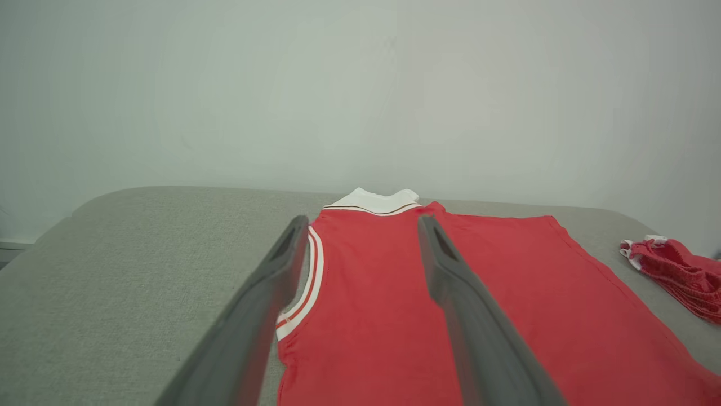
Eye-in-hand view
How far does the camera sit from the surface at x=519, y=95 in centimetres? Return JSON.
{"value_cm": 57.8}
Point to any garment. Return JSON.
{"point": [383, 293]}
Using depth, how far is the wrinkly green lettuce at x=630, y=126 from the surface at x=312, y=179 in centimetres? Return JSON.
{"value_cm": null}
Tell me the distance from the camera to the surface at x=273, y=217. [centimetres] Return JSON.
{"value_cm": 38.1}
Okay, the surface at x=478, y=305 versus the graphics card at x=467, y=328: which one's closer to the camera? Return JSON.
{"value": null}
